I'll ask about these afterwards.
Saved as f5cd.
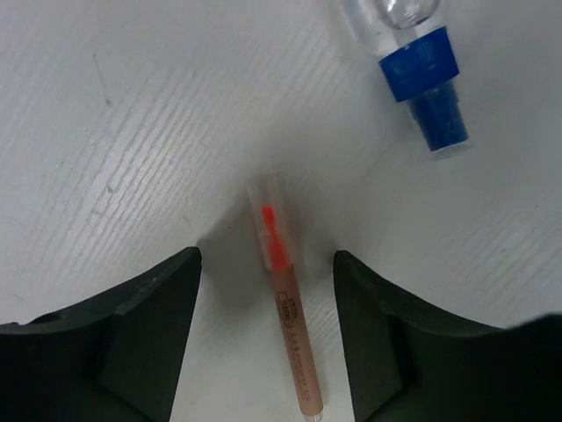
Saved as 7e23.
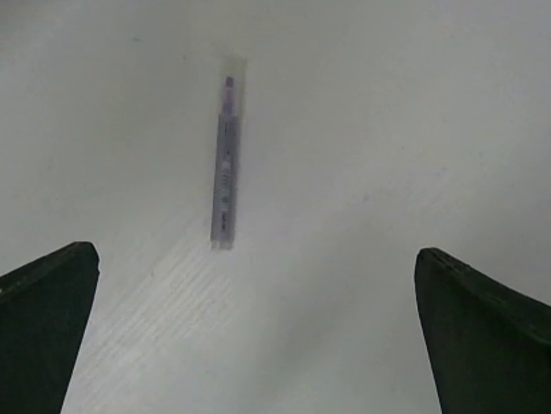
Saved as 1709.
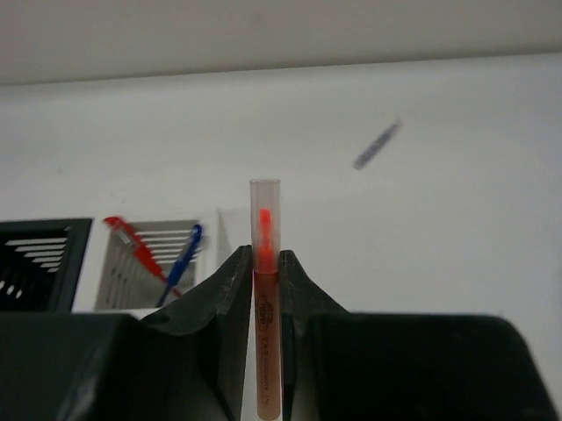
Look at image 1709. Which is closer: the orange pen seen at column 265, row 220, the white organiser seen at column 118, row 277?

The orange pen

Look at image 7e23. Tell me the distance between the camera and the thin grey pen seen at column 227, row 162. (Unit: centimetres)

31.6 centimeters

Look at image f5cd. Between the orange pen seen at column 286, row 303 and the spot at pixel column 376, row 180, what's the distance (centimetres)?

6.4 centimeters

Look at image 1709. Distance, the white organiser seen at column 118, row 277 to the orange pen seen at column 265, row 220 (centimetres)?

20.2 centimeters

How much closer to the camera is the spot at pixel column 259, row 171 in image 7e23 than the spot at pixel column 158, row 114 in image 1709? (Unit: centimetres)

21.0 centimeters

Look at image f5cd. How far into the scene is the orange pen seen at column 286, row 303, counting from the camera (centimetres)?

14.7 centimeters

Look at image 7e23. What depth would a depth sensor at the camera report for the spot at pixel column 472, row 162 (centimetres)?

31.1 centimeters

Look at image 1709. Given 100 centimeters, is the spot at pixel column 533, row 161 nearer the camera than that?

Yes

